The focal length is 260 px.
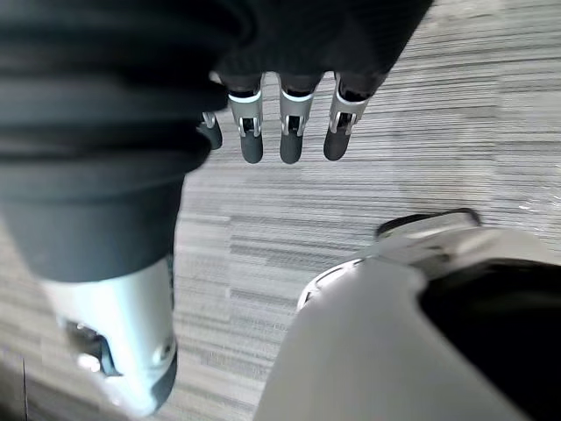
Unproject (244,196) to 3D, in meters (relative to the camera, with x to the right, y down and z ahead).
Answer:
(-0.073, -0.062, 0.681)

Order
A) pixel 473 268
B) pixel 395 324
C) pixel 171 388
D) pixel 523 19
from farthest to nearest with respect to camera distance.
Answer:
1. pixel 523 19
2. pixel 473 268
3. pixel 395 324
4. pixel 171 388

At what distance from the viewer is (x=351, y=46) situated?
2.52 inches

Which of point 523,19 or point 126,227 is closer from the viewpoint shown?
point 126,227

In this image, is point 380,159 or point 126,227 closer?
point 126,227

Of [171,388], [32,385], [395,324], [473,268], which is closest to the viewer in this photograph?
[171,388]

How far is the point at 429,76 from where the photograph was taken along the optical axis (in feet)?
1.783

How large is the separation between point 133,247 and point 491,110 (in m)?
0.675

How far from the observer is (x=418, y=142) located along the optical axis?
55.3 cm

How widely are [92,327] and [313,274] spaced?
1.938 ft

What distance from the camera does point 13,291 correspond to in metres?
1.069

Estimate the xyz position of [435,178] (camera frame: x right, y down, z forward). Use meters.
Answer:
(0.332, -0.087, 0.544)

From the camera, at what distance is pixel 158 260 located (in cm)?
6.7

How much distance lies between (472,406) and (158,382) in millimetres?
94

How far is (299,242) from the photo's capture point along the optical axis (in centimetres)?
63.8

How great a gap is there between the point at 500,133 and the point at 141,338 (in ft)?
2.204

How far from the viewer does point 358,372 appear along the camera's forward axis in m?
0.099

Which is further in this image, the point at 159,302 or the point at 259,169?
the point at 259,169

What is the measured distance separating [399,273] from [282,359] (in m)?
0.081

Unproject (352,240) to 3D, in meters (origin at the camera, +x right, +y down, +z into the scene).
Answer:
(0.180, 0.045, 0.599)

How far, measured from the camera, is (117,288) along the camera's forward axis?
0.206 feet

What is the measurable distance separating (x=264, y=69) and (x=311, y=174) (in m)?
0.567

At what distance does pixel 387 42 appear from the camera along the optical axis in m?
0.065
